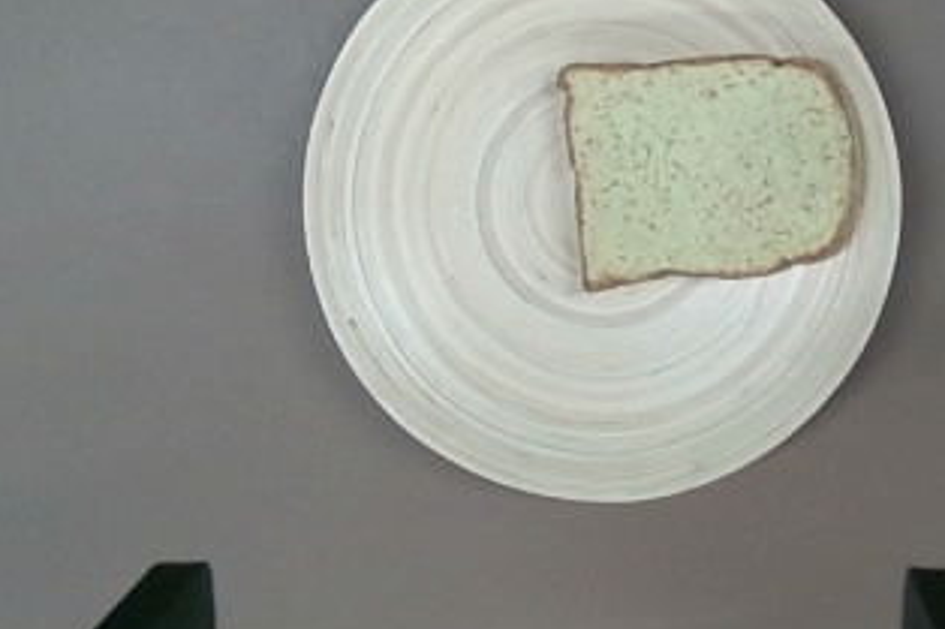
Q1. how wide the slice @ (720, 167) is, in centimeters? Roughly is fine. Say it as you would aloud.
A1. fourteen centimetres

Q2. How far away from the viewer does the slice @ (720, 167) sit, in centimeters? Roughly is fine. Say it as you would aloud.
A2. fifty-eight centimetres

Q3. What is the distance between the camera and the plate, in centimeters? Roughly is fine. Say it as you would aloud.
A3. sixty-one centimetres

Q4. Using depth, how far is the slice @ (720, 167) from the plate @ (639, 392), in centimeters? Roughly is fine. Say it as you would aloud.
A4. thirteen centimetres

